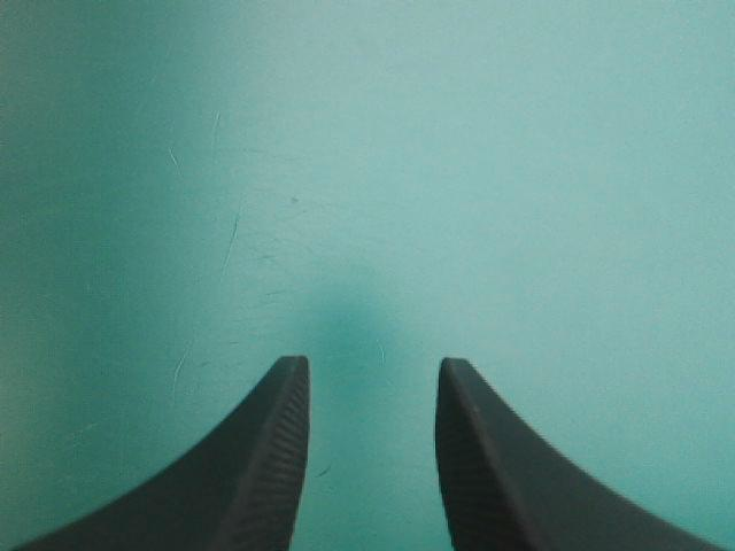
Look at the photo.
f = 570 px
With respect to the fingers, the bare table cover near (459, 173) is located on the right.
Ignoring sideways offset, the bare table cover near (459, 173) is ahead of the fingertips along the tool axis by 23.4cm.
